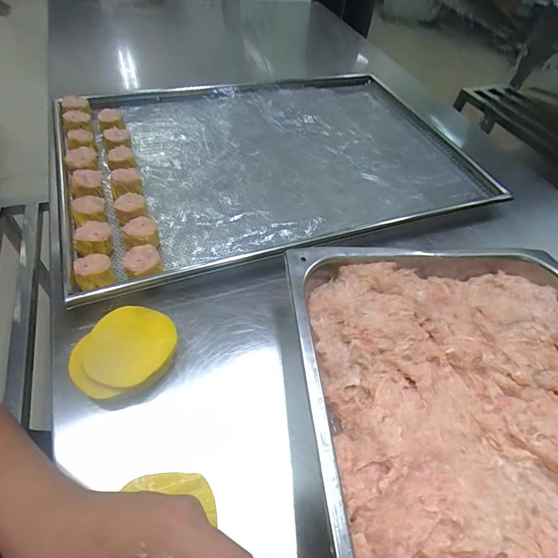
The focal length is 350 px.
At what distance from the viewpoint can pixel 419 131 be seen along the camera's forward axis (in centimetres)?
65.6

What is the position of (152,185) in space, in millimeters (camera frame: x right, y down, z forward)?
(-184, -136, 505)

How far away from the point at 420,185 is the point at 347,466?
44.1 cm

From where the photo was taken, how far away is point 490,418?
0.301 m

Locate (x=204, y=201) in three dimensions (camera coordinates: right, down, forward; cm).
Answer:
(-10.5, -10.9, 48.9)

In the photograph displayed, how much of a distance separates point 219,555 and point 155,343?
18.9cm

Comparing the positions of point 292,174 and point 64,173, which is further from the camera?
point 292,174

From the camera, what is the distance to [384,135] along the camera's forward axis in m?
0.644

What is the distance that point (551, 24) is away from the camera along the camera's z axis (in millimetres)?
1275

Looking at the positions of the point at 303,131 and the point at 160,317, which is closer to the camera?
the point at 160,317

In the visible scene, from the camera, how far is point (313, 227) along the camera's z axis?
1.502ft

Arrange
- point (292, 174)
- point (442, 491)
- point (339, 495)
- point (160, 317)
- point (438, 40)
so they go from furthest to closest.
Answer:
point (438, 40), point (292, 174), point (160, 317), point (442, 491), point (339, 495)

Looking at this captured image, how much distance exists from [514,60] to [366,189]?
1087mm

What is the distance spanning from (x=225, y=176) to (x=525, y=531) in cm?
50.6

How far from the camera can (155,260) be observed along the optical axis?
0.374 m

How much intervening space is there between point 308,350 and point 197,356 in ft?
0.406

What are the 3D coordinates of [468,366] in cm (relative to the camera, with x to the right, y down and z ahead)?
(17.7, 8.2, 32.4)

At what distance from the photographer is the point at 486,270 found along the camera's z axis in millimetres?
404

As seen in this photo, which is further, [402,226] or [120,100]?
[120,100]

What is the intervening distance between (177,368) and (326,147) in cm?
45.6

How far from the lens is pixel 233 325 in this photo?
373 mm

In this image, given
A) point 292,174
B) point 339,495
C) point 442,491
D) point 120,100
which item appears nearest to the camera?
point 339,495

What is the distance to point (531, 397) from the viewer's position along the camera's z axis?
0.311 m
